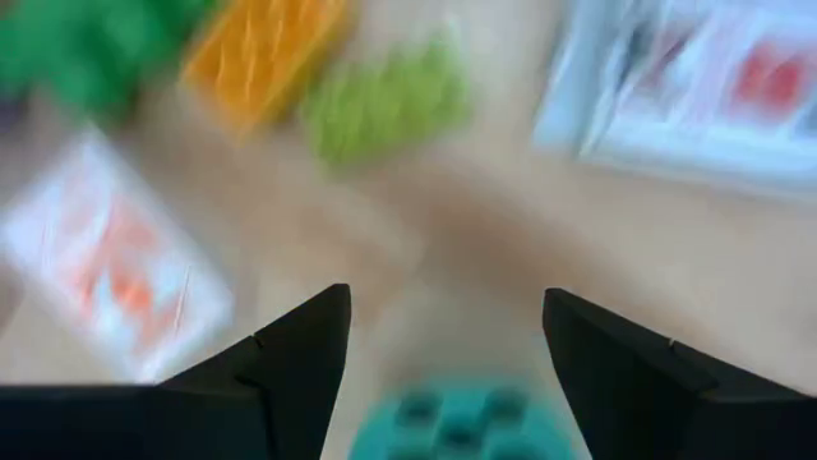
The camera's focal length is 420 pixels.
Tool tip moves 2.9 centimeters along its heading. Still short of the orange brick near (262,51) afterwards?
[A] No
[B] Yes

[B]

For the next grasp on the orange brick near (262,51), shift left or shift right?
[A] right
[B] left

[B]

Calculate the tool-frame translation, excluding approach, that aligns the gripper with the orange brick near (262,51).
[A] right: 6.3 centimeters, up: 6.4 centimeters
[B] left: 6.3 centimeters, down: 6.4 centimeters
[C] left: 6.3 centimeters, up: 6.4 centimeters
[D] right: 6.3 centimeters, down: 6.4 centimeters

[C]

